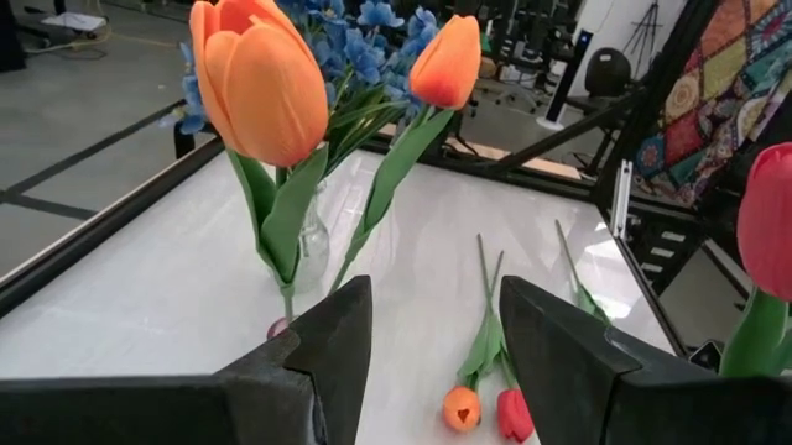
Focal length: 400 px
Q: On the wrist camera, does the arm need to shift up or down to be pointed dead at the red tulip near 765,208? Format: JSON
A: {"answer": "up"}
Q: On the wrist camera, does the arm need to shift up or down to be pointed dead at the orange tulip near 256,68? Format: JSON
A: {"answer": "up"}
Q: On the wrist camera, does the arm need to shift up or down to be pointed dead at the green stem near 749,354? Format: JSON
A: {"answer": "down"}
